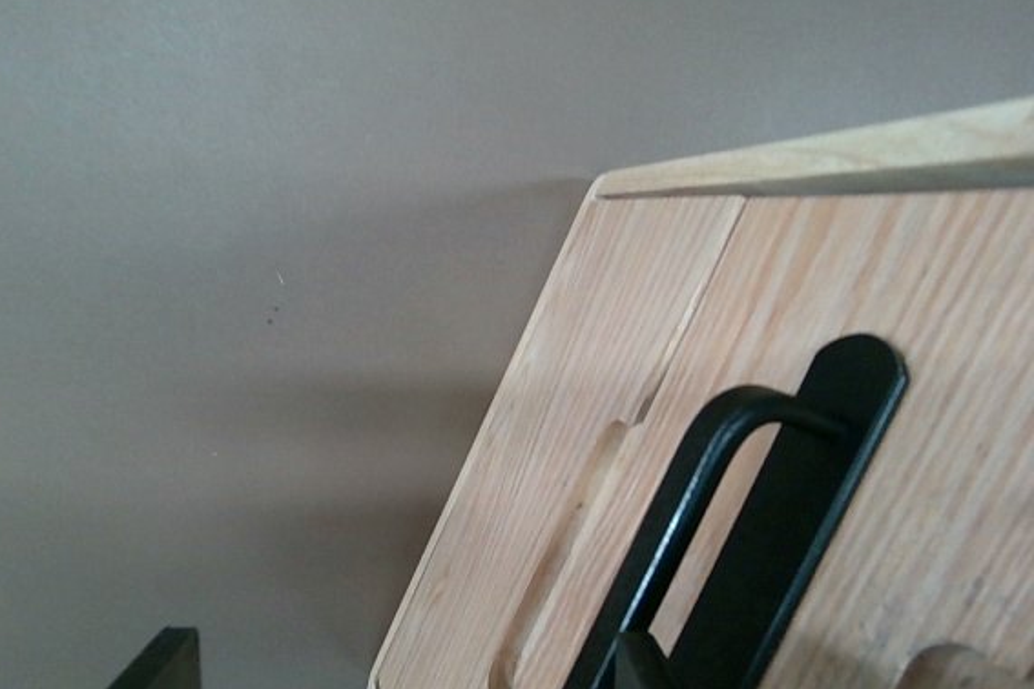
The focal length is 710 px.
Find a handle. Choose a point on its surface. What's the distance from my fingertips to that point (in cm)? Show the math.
Where the fingertips would meet: at (403, 606), depth ≈ 16.3 cm
Handle: at (837, 416), depth ≈ 16.5 cm
Ahead = object depth - fingertip depth = 16.5 - 16.3 = 0.2 cm
Right of the fingertips ≈ 10.2 cm
Down from the fingertips ≈ -4.4 cm
Straight-line distance = sqrt(ahead^2 + right^2 + down^2) = sqrt(0.2^2 + 10.2^2 + (-4.4)^2) = 11.1 cm
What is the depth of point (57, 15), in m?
0.330
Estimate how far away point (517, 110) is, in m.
0.384
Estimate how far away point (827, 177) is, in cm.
20.2
